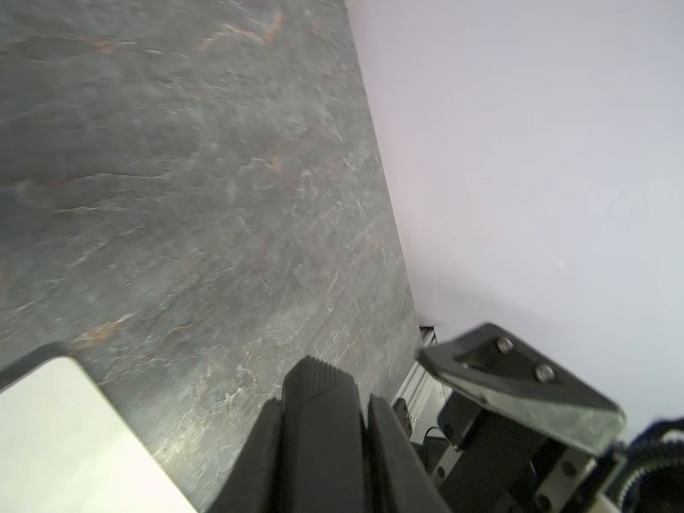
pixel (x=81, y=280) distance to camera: 7.3 inches
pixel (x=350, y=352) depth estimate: 17.0 inches
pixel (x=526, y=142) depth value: 20.8 inches
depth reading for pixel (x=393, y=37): 22.3 inches
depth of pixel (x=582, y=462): 5.0 inches
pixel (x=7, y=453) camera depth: 5.7 inches
